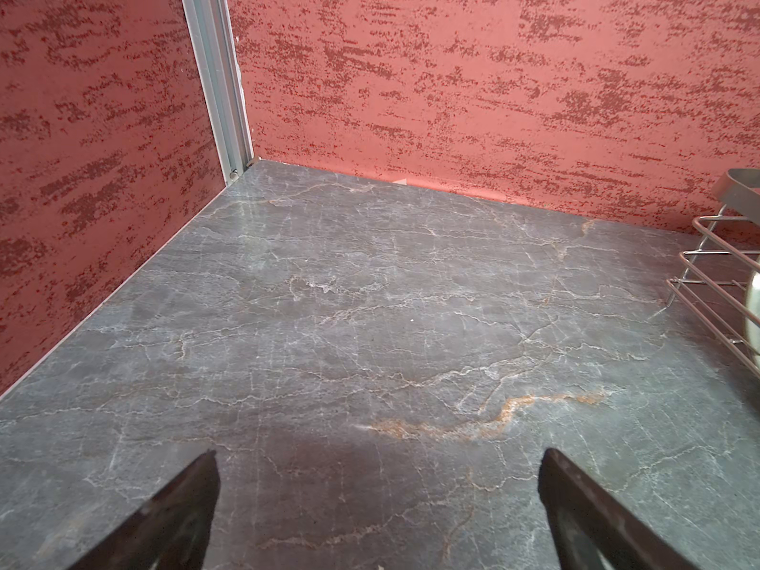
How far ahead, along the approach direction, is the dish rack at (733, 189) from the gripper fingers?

It's 6.2 in.

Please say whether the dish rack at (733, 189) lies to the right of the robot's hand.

Yes

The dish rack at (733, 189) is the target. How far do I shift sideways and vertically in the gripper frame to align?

Go 9.6 in to the right and 1.7 in up.

